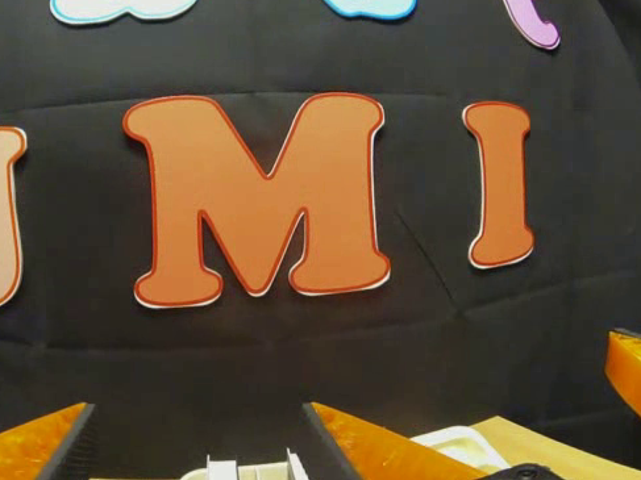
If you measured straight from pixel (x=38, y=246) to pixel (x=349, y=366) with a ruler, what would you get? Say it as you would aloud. Twenty inches.
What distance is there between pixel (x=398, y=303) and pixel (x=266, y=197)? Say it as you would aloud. Ten inches.
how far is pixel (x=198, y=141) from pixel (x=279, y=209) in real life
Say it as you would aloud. Six inches.
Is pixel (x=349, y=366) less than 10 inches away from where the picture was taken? No.
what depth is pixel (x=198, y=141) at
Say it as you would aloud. Twenty-one inches.
